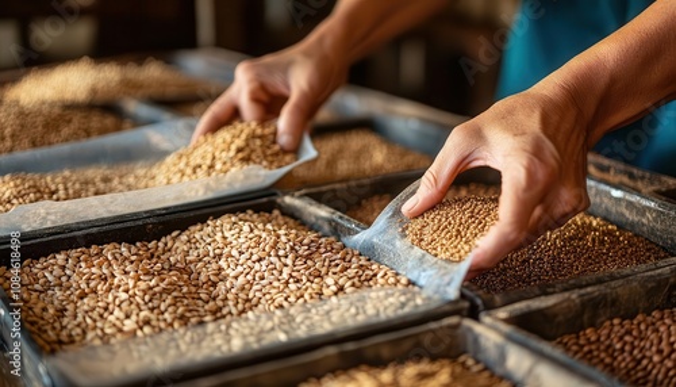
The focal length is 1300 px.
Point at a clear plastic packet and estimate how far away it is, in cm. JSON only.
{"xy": [406, 253], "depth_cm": 88.2}
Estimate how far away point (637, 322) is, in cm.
82.8
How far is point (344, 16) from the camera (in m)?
1.247
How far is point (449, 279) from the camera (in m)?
0.827
